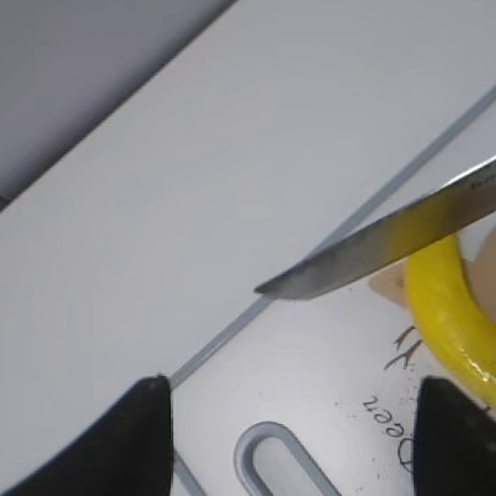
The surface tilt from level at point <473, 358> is 6 degrees.
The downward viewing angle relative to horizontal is 64 degrees.
